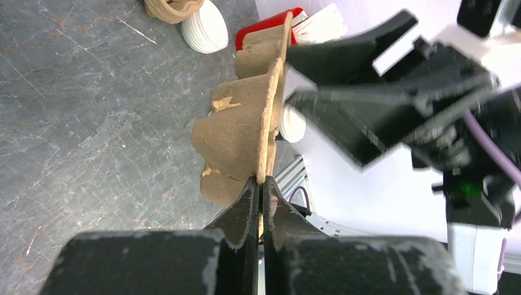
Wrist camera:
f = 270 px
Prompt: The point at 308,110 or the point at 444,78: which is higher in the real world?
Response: the point at 444,78

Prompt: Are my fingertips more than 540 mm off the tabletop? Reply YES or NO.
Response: NO

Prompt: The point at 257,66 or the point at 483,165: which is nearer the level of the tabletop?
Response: the point at 257,66

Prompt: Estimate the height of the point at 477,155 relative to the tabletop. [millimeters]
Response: 427 mm

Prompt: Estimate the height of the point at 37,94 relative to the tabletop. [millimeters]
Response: 0 mm

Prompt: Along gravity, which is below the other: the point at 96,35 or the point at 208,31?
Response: the point at 96,35

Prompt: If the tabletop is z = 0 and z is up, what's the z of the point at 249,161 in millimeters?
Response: 316 mm

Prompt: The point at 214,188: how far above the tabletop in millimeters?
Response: 277 mm

